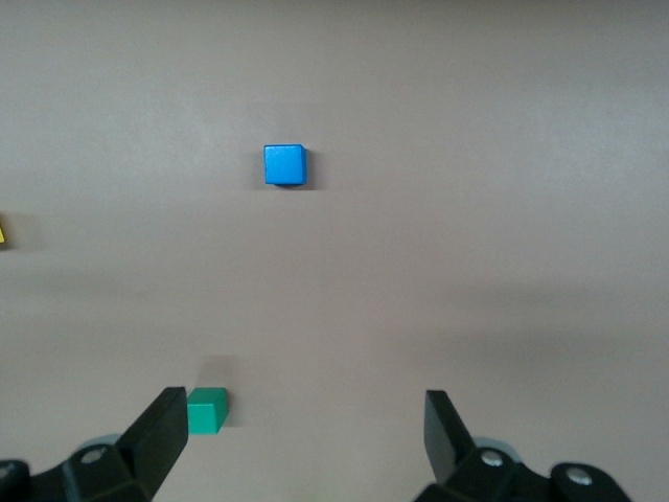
gripper-frame up/down to the blue cube ... up: 12.9 centimeters
TCP to the blue cube along tool axis ... 37.5 centimeters
side offset the blue cube ... left: 5.2 centimeters
